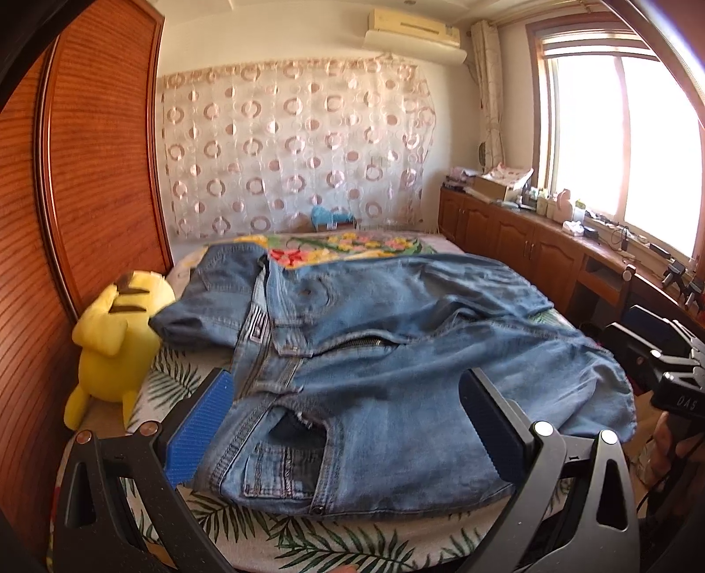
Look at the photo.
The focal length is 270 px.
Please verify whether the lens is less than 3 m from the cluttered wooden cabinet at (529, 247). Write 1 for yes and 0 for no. 1
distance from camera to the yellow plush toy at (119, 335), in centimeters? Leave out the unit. 38.5
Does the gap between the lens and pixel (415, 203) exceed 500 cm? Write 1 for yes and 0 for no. 0
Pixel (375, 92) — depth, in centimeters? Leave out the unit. 159.2
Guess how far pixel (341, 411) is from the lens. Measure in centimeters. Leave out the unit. 21.3
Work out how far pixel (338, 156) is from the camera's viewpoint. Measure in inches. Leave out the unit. 71.1
